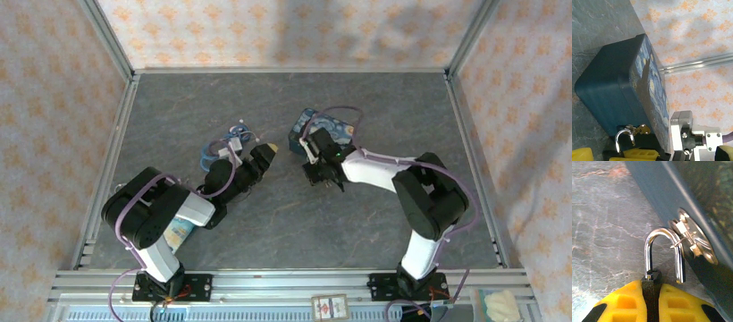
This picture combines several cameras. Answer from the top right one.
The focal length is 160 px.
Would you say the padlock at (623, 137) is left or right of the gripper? Left
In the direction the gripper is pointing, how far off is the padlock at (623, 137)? Roughly 10.8 cm
